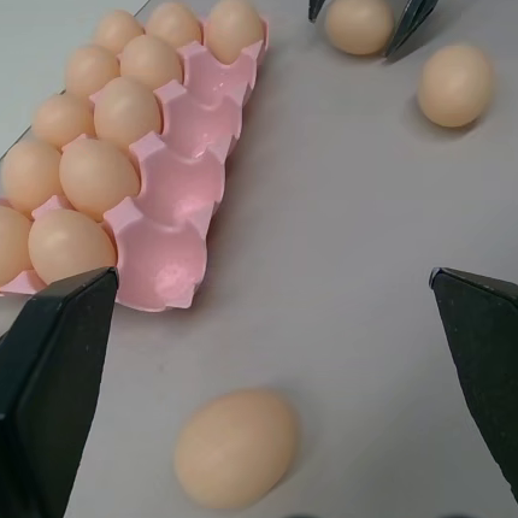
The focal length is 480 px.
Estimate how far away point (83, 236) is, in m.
0.224
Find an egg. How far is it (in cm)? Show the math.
Position in the image: (237, 446)
Edges: (189, 495), (286, 399)
Apparent size = sqrt((286 - 189)^2 + (495 - 399)^2) = 136 px
True size ≈ 4.8 cm
Distance from the camera = focal length * true size / apparent size = 480 * 4.8 / 136 = 16.9 cm
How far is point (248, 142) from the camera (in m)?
0.294
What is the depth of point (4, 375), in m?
0.062
